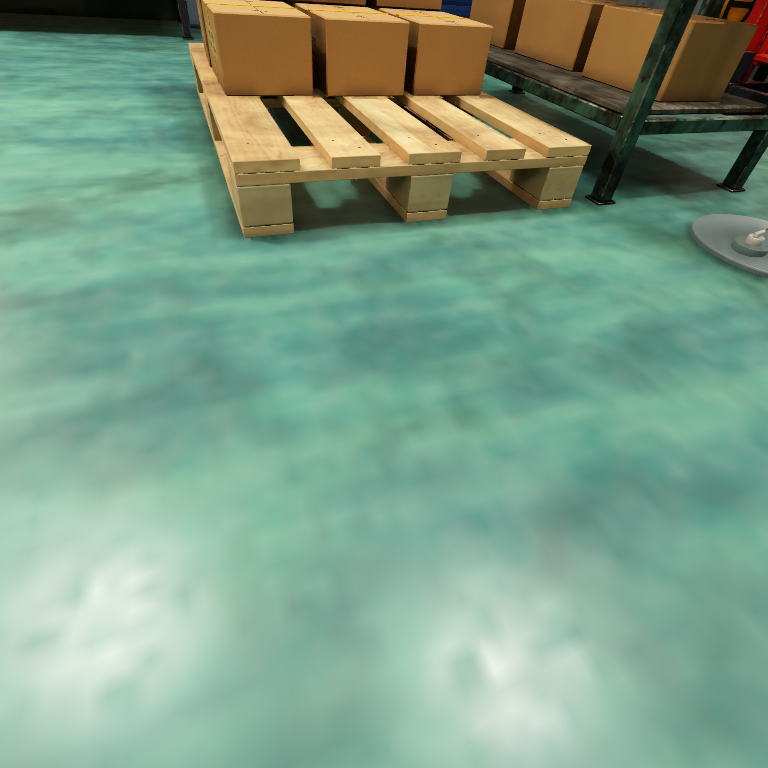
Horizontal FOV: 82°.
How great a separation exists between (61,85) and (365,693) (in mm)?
2110

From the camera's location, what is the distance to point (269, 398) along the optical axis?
576 mm

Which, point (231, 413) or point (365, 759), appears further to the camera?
point (231, 413)

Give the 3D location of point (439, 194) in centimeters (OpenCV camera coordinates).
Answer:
(12.1, -41.4, 96.2)

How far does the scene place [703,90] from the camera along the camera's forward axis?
3.703 feet

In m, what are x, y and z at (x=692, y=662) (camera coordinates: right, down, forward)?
(0.273, 0.247, 0.390)

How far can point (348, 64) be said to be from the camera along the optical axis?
1119 mm

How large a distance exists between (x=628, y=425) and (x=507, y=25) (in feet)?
5.264

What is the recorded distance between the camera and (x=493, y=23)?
1.597m

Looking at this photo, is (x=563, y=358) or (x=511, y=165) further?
(x=511, y=165)

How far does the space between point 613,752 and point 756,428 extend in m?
0.480

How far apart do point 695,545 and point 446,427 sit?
0.964ft

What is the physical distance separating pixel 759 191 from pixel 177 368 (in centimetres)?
166.6

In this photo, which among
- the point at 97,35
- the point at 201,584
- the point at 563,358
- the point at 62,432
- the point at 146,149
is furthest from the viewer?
the point at 97,35

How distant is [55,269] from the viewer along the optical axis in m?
0.749

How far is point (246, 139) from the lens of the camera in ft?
2.830

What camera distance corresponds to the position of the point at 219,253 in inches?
32.55

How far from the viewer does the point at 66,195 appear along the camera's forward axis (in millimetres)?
951

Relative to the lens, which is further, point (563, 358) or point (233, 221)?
point (233, 221)

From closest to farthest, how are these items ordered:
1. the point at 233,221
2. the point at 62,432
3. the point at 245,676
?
1. the point at 245,676
2. the point at 62,432
3. the point at 233,221

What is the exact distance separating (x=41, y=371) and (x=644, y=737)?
2.483 feet

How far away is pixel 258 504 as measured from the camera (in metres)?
0.467

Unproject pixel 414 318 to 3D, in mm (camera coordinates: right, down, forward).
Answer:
(50, -108, 726)
